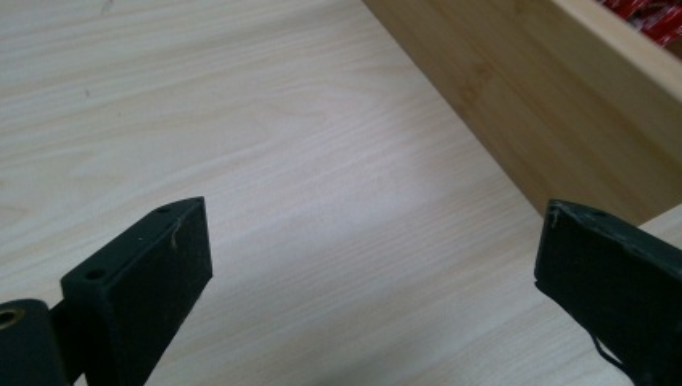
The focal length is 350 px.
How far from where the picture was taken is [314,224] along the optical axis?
155 millimetres

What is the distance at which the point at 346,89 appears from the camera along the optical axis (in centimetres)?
19.6

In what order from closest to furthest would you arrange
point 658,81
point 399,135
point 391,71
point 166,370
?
point 658,81 → point 166,370 → point 399,135 → point 391,71

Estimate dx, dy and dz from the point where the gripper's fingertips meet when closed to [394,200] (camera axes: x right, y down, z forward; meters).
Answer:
(0.015, -0.004, 0.048)

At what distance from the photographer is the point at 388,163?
0.564 feet

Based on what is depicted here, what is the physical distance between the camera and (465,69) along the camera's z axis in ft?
0.558

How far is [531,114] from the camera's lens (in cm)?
14.5

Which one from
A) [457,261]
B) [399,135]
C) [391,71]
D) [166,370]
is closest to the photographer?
[166,370]

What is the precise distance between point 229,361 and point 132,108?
14.1 cm

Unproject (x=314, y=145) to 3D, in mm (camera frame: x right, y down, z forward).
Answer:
(-13, -24, 176)

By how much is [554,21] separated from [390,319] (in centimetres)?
12.3

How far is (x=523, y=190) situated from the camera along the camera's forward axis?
0.539 feet

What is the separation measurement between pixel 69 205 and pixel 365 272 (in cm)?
13.7

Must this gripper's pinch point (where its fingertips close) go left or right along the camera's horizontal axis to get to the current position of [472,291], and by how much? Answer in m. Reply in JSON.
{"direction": "right", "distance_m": 0.044}

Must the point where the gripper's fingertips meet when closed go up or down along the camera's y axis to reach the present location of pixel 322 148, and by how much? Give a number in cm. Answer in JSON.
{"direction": "up", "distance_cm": 3.0}

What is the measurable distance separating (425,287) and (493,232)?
4.1 cm

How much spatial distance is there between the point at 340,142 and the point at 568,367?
0.438 feet

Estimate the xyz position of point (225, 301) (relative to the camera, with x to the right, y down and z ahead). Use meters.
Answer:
(-0.046, 0.043, 0.138)

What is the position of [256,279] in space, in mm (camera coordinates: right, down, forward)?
(-35, 35, 142)

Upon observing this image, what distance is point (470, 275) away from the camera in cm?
14.5

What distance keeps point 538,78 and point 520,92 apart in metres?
0.010

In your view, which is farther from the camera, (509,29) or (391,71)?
(391,71)

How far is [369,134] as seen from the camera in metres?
0.181

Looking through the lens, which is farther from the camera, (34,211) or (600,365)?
(34,211)

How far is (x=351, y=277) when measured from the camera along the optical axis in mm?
144

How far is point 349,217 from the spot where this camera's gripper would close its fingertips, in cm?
4.4

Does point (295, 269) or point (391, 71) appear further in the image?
point (391, 71)
